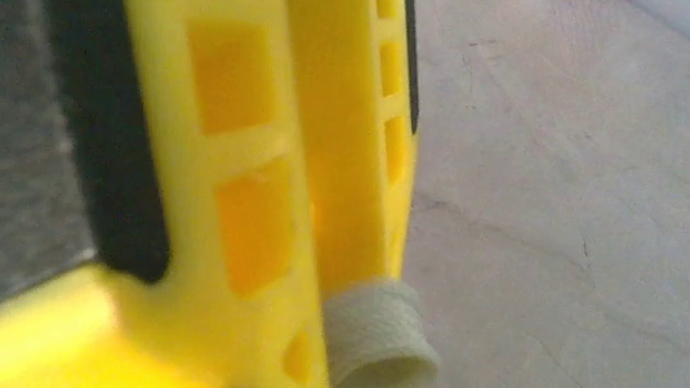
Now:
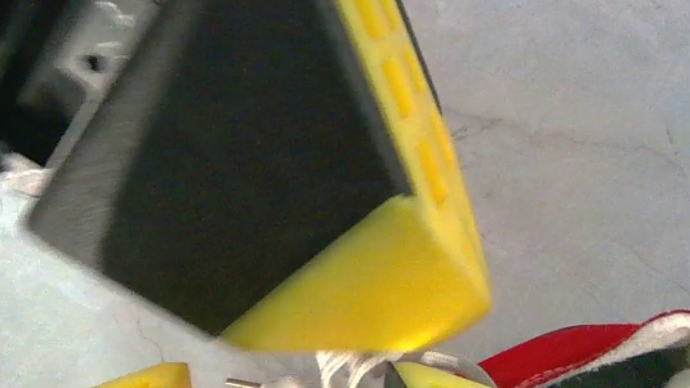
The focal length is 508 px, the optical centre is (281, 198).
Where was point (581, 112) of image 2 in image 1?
[515, 212]
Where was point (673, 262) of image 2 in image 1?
[577, 363]
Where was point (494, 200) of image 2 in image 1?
[429, 276]
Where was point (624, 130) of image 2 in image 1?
[549, 236]
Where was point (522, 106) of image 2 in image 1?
[466, 195]
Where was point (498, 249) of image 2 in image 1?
[427, 323]
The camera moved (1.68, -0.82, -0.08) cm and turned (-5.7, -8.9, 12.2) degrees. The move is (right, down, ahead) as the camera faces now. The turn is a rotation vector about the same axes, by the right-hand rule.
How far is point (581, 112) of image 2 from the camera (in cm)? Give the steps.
Match in image 1: (515, 212)
Lens distortion: small
With the camera's turn undone = (515, 212) rotated by (5.7, 8.9, -12.2) degrees = (612, 97)
Shift in x = 612 - 581 = 31 px
Pixels from centre = 612 - 281 = 331 px
Depth = (focal length * move right - pixels from centre * move ahead) / shift = (508 * 1.68 - 331 * (-0.08)) / 31 = (853.44 - (-26.48)) / 31 = 879.92 / 31 = 28.4 cm
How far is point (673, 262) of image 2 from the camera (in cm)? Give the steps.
Match in image 1: (577, 363)
Lens distortion: small
With the camera's turn undone = (577, 363) rotated by (5.7, 8.9, -12.2) degrees = (712, 244)
Shift in x = 712 - 673 = 39 px
Pixels from centre = 712 - 281 = 431 px
Depth = (focal length * move right - pixels from centre * move ahead) / shift = (508 * 1.68 - 431 * (-0.08)) / 39 = (853.44 - (-34.48)) / 39 = 887.92 / 39 = 22.8 cm
